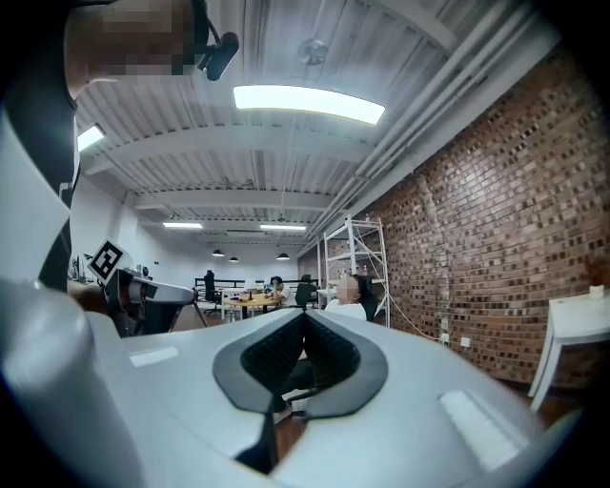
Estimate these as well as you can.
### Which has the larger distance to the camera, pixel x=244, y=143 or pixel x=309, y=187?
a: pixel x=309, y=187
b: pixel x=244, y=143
a

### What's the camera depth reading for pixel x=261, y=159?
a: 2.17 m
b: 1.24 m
a

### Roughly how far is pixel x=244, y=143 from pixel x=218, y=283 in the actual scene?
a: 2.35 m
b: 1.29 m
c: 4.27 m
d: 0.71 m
c

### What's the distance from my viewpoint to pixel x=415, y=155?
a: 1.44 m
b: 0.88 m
a

